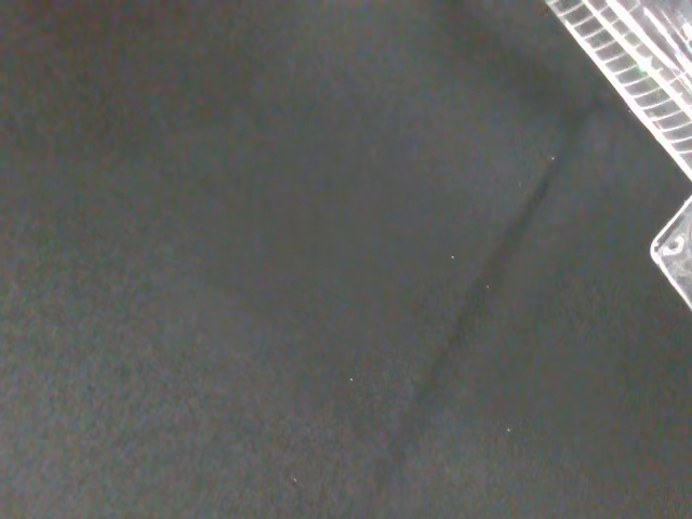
[request] what is distance of pixel <242, 49> to the camera
[centimetres]
[reply] Approximately 25.7 centimeters
[request] the camera and pixel <241, 311> less than 15 centimeters apart? (Y/N)
[reply] N
[request] does pixel <599, 349> sit closer to the lens than pixel <14, 448> does
(Y/N)
[reply] N
[request] Which is nearest the camera out of pixel <94, 385> and pixel <568, 322>?
[reply] Pixel <94, 385>
